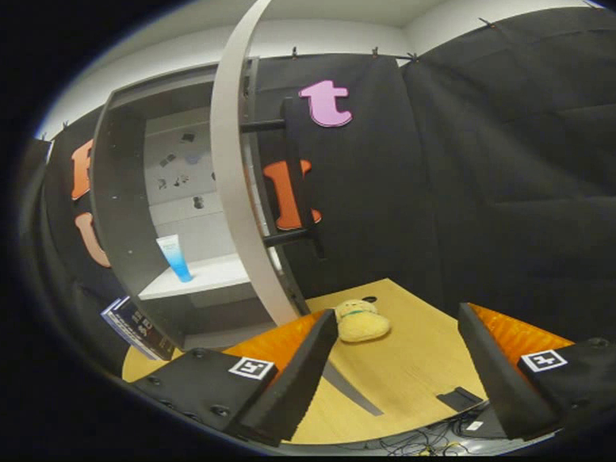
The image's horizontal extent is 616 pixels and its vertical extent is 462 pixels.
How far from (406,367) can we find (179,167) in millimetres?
928

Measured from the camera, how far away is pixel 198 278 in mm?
625

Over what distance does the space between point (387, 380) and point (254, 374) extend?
1.856 feet

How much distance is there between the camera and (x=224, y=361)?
8.5cm

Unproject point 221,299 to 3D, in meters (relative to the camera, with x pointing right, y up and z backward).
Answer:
(-0.317, -0.266, -0.848)

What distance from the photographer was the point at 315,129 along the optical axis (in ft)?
3.864

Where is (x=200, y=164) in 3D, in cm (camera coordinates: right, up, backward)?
(-36.8, 23.4, -77.6)

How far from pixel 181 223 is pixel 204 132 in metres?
0.335

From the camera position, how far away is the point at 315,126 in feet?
3.862

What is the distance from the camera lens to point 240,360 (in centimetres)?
8.7

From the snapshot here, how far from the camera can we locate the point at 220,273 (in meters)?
0.642

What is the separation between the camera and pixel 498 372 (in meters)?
0.063

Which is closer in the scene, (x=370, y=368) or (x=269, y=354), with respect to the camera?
(x=269, y=354)

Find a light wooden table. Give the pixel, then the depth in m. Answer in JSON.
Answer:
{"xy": [403, 372], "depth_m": 0.504}

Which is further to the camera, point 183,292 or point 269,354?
point 183,292

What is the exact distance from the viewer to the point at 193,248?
80.3 cm

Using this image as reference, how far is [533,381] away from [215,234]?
33.61 inches
